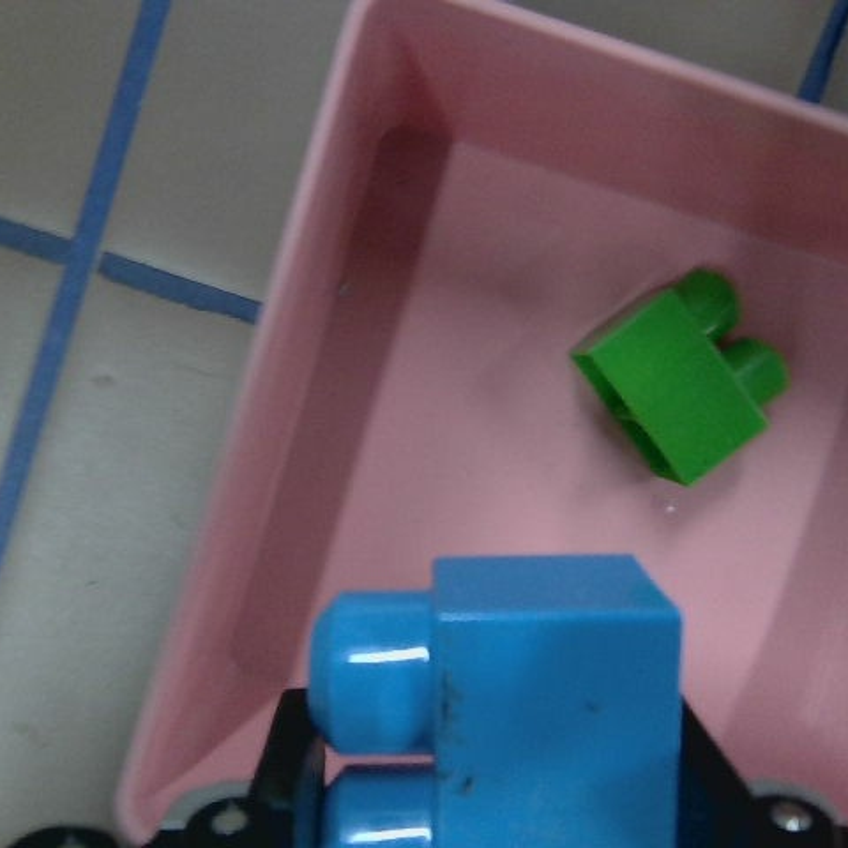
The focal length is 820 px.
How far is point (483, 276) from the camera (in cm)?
31.7
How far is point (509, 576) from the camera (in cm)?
14.0
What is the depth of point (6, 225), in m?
0.306
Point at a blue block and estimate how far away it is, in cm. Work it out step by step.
Location: (532, 672)
Edge pixels: (311, 702), (679, 702)
Apparent size = 679 - 311 = 368 px
Real size ≈ 5.8 cm
Distance = focal length * real size / apparent size = 820 * 5.8 / 368 = 12.9 cm
